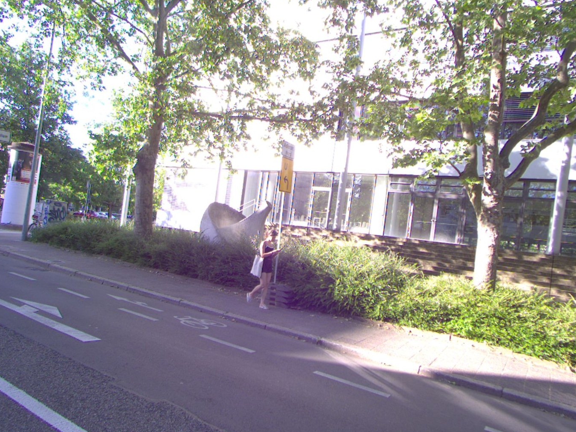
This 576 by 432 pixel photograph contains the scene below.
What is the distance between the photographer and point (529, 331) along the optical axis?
7.13 m

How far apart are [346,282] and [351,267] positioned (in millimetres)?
336

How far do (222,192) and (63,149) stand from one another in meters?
22.7

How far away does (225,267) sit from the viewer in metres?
10.6

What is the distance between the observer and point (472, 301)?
7.90m

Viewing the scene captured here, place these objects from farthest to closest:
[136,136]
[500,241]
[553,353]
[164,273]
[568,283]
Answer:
[136,136]
[568,283]
[164,273]
[500,241]
[553,353]

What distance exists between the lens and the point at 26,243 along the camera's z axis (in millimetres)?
14965

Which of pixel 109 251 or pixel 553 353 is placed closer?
pixel 553 353

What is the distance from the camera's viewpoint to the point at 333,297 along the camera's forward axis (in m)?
8.81

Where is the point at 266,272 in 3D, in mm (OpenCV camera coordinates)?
(-461, 1156, 8857)

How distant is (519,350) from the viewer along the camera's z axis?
7.15 m

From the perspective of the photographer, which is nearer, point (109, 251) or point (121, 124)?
point (109, 251)

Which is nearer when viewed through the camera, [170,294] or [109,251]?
[170,294]

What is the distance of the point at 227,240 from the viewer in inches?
454

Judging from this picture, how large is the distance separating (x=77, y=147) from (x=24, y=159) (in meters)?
25.1

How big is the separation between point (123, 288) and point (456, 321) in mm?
7058

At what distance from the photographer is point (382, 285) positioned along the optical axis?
8.57 m

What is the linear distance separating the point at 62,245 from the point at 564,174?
17605 millimetres

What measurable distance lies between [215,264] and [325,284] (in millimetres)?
3079

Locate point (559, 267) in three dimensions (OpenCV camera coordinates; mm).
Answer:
(8823, 1630, 13818)

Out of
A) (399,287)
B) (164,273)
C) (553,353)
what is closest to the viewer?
(553,353)

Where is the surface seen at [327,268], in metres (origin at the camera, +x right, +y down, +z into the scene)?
(0.87, 1.12, 9.27)

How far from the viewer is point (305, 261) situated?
384 inches
